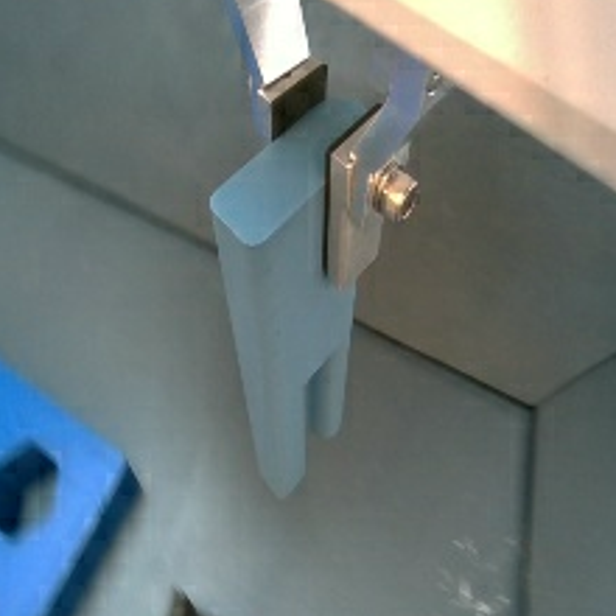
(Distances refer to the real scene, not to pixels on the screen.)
Quick check: how far is the spot at (46,287) from the spot at (88,390)?
Roughly 8.7 centimetres.
Camera-wise, the spot at (46,287) or the spot at (343,614), which is closer?
The spot at (343,614).
Ranking the spot at (1,485) and the spot at (4,219) by distance from the camera, which comes out farther?
The spot at (4,219).
Guess how far the spot at (88,390) is from the lens.
Roughly 33.8 centimetres.
Is the separation between the spot at (404,469) and the camera under 24 centimetres? Answer yes or no.
No.
Give the depth of the spot at (357,348) relative to the camera.
Roughly 38.7 centimetres.
